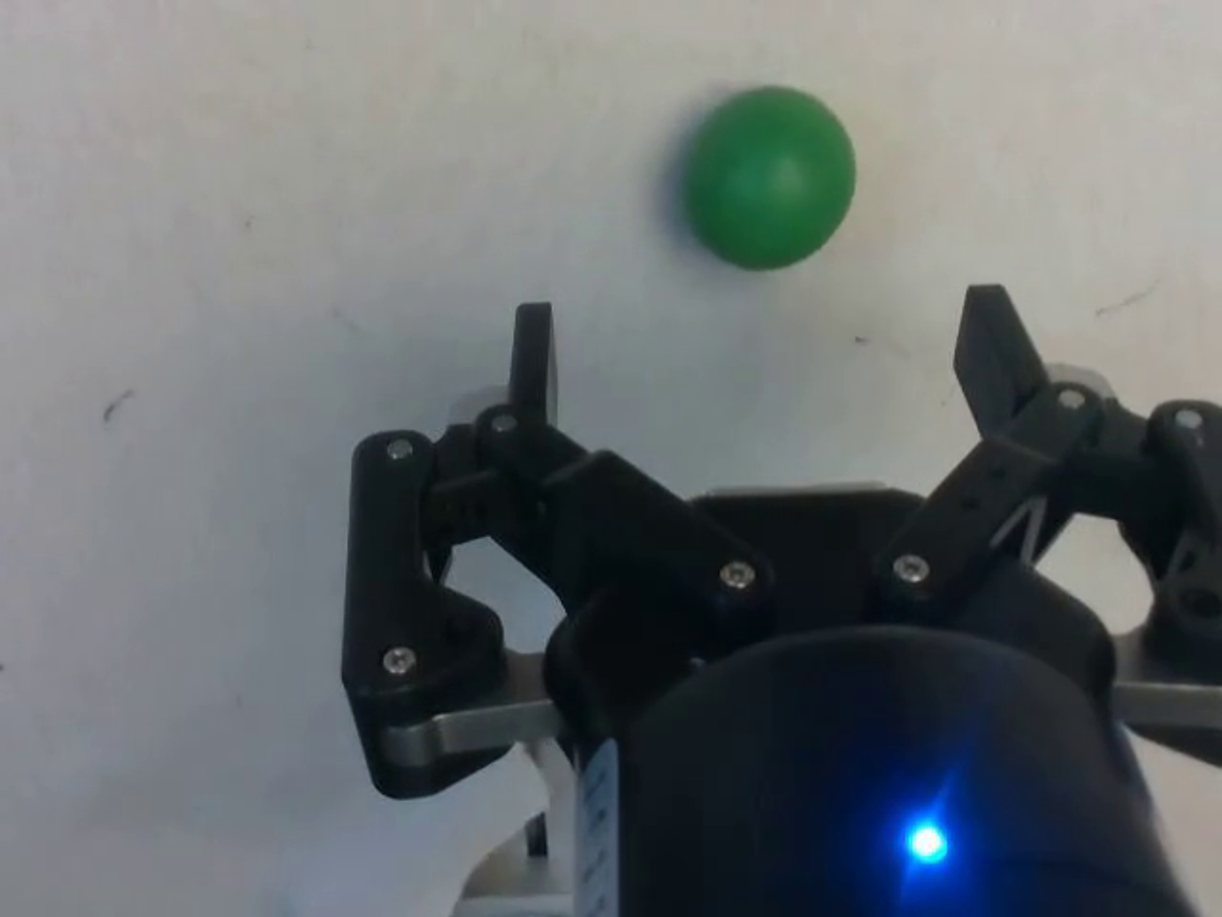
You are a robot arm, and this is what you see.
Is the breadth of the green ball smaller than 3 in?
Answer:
Yes
